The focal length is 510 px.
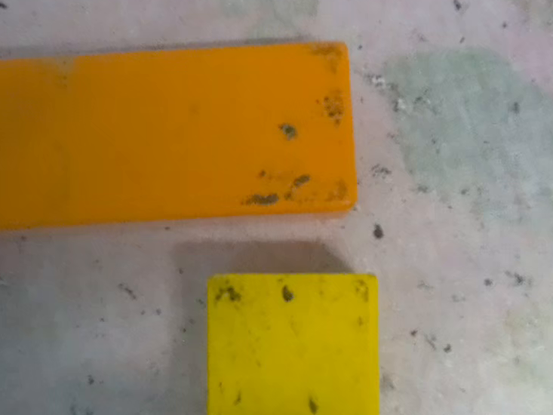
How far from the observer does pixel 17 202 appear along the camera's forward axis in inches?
3.50

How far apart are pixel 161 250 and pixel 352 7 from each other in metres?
0.059

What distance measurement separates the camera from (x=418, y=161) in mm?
102

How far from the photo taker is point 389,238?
9.9 centimetres

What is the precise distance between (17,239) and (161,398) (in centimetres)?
4.0

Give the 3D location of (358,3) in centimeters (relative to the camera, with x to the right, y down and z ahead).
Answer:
(1.7, -3.8, 10.6)

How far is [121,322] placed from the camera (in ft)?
0.318

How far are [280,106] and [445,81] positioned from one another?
37 mm

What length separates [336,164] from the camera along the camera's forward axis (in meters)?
0.088

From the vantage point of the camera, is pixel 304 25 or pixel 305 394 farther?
pixel 304 25

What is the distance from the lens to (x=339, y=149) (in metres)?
0.089

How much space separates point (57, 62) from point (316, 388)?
0.068m

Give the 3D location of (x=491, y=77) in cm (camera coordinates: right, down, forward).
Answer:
(4.4, -2.4, 10.4)

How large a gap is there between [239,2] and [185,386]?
71mm

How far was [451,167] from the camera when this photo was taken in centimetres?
10.2

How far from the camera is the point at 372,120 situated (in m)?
0.103

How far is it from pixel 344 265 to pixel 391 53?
0.041 m

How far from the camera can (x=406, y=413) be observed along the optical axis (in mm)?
94

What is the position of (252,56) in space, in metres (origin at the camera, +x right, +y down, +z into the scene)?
(-0.004, -0.024, 0.091)
